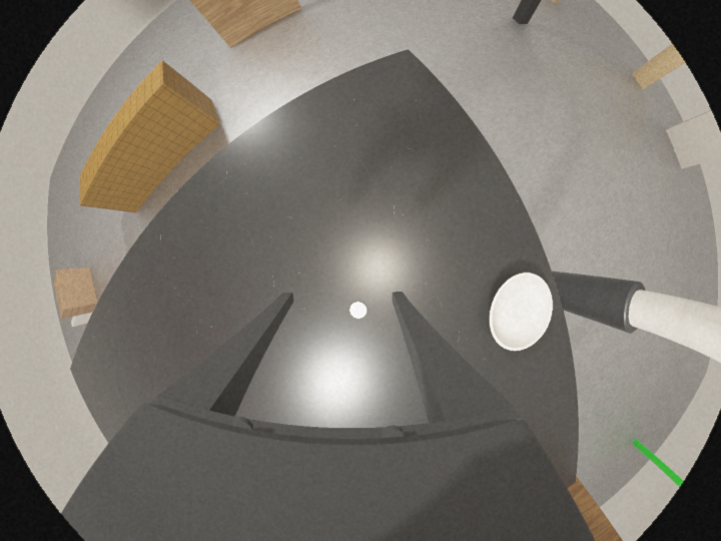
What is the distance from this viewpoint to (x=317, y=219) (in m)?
0.27

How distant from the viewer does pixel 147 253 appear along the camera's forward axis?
0.989 feet

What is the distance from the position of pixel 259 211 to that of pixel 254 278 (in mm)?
83

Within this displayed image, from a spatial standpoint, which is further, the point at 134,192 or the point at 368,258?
the point at 134,192

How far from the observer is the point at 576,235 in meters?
0.82

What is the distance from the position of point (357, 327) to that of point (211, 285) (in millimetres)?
209

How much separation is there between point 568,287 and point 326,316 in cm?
49.3

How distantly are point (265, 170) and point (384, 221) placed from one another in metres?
0.16

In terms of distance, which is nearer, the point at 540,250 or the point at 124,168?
the point at 540,250

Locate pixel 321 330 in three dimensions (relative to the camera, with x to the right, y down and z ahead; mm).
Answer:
(-46, 70, 275)

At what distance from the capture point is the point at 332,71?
0.89m

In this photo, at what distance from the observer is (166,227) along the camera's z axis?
11.54 inches

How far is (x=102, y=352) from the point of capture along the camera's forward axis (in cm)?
35.0

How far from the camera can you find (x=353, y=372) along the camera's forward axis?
0.902 ft

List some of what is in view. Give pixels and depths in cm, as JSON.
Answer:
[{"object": "bowl", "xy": [521, 312], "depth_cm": 24.6}, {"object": "coin", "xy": [357, 310], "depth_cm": 26.8}]

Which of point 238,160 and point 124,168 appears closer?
point 238,160

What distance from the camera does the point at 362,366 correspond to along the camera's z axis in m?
0.27

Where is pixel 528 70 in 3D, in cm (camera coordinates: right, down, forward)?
(94.0, -112.0, 76.9)
